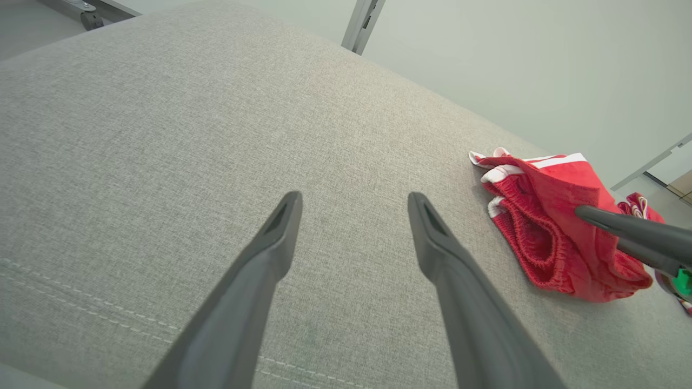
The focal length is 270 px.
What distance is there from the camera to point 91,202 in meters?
0.153

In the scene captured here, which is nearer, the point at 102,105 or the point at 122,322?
the point at 122,322

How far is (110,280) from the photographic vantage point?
0.140m

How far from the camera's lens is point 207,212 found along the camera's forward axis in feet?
0.560

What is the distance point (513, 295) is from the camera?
212 mm

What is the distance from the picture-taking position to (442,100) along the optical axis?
42.1 centimetres

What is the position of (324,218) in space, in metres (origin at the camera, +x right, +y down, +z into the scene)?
(-0.015, 0.023, 0.193)

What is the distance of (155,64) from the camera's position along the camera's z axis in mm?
230

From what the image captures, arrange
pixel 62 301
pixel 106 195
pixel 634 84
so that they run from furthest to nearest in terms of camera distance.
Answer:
1. pixel 634 84
2. pixel 106 195
3. pixel 62 301

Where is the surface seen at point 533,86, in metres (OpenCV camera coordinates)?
(0.486, -0.260, 0.670)

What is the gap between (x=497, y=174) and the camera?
24.6cm

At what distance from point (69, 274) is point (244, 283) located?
14.4cm

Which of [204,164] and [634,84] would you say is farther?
[634,84]

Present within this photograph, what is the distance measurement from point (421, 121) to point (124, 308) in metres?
0.316

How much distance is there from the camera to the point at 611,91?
63.2cm

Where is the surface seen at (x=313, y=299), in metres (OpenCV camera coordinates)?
(-0.021, 0.071, 0.167)

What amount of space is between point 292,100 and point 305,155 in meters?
0.071

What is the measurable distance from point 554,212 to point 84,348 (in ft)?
1.075

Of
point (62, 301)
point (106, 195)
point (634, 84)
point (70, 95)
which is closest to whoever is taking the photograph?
point (62, 301)

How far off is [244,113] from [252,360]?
0.661ft

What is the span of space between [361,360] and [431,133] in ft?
0.801

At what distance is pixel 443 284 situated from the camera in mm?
74

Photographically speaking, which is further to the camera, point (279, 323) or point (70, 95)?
point (70, 95)
